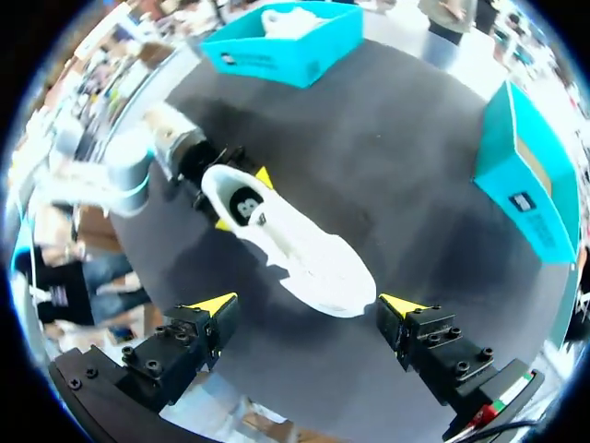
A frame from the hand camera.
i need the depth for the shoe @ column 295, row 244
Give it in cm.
23.0 centimetres
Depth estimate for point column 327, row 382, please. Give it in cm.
27.6 centimetres
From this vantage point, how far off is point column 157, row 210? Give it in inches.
15.5 inches
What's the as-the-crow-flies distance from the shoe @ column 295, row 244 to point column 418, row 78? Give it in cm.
50.6 centimetres
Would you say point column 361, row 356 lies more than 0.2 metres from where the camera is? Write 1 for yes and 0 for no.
1
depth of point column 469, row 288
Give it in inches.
10.1 inches
